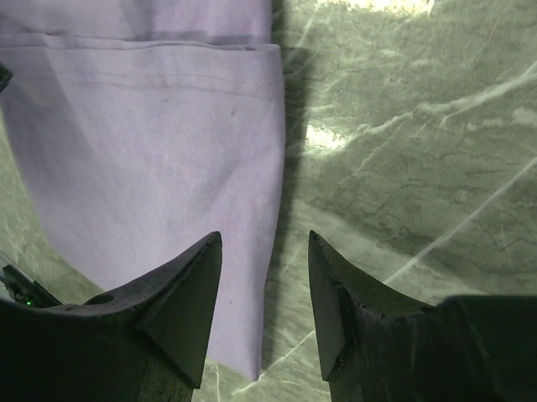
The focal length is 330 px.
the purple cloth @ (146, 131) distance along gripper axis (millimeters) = 68
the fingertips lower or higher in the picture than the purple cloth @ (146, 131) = lower
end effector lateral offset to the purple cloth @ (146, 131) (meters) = 0.069 to the left
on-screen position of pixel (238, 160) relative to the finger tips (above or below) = above
